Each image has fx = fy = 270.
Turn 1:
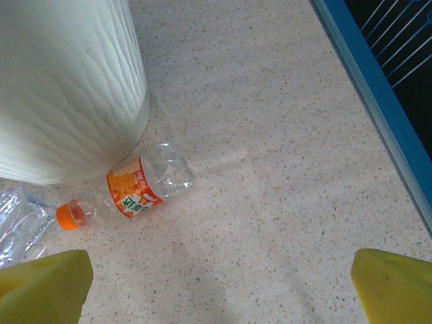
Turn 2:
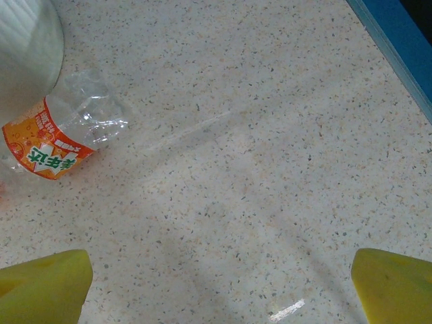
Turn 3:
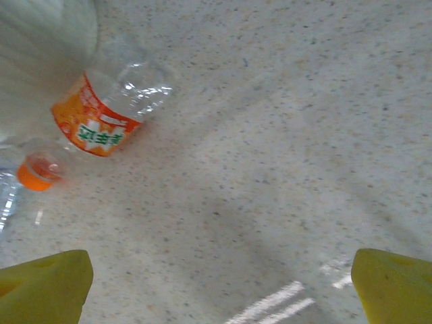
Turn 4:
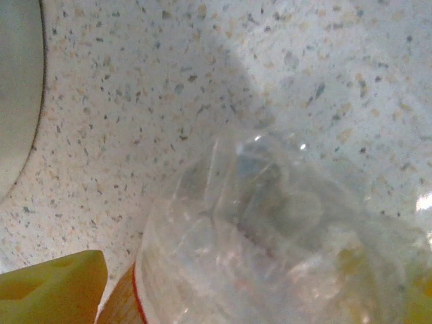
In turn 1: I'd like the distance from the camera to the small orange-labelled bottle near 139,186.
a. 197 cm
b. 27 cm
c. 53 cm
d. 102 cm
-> b
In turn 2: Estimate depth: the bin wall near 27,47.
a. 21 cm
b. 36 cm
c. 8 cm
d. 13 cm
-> a
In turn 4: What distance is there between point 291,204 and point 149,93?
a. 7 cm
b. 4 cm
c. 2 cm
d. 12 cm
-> a
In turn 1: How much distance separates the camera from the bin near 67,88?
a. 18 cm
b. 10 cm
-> a
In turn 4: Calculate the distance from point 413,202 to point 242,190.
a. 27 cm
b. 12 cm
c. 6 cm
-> c
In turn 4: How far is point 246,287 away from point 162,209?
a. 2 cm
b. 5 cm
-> b
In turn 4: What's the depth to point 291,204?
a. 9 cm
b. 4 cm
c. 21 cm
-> a
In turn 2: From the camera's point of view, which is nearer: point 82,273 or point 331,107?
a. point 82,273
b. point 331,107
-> a
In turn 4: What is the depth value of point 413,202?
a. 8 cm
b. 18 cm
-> a
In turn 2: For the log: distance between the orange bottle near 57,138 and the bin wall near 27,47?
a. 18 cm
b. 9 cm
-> b
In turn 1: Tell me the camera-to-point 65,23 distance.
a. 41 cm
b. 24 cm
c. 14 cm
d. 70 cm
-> c
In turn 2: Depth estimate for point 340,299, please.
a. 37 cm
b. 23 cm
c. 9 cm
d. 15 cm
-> b
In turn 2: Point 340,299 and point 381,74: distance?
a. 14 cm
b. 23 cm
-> b
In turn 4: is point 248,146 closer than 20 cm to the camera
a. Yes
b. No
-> a
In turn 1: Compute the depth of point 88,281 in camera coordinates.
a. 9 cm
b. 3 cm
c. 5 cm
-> a
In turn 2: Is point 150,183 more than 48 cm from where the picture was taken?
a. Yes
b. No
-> b
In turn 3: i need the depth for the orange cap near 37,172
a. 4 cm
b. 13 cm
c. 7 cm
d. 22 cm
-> d
